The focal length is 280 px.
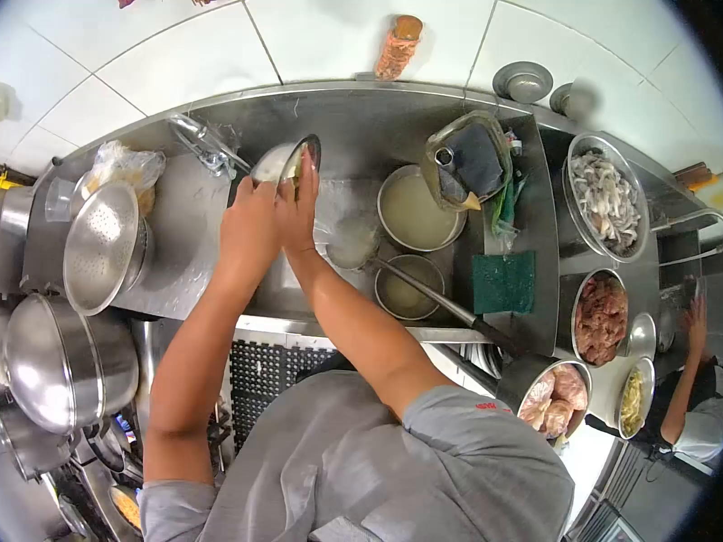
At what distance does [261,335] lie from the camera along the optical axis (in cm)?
131.1

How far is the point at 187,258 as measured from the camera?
484 millimetres

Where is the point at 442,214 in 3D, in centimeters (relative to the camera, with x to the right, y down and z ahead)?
(18.3, -12.6, 59.5)

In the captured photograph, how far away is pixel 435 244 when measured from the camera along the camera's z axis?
619 millimetres

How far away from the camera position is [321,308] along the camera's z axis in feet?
1.200

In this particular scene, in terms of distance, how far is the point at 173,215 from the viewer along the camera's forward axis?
0.498 meters

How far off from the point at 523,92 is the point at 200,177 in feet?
2.126

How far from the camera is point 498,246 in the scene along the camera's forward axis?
0.460 meters

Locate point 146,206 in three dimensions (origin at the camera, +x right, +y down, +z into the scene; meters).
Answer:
(-0.477, -0.150, 0.475)

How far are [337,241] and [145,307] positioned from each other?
0.478m

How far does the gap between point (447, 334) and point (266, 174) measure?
386 mm

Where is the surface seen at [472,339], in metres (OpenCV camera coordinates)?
(0.205, 0.123, 0.470)

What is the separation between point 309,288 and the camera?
37.7 centimetres

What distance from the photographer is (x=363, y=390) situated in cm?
34.6

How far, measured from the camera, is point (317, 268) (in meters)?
0.372
